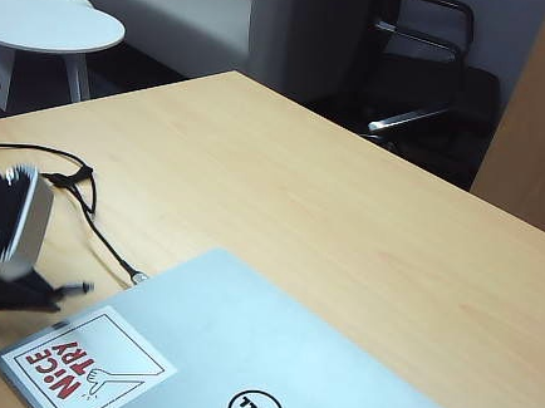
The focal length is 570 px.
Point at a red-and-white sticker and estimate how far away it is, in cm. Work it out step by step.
Location: (92, 364)
Edge pixels: (34, 397), (140, 334)
Apparent span = √((140 − 34)² + (397 − 334)²) = 123 px
Actual span ≈ 9.0 cm
Depth = focal length × actual span ÷ apparent span = 570 × 9.0 ÷ 123 = 41.7 cm
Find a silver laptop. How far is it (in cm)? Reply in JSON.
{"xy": [201, 375], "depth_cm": 42.6}
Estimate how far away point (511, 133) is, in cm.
185.7
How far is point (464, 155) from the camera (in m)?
2.093
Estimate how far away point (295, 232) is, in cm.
62.8
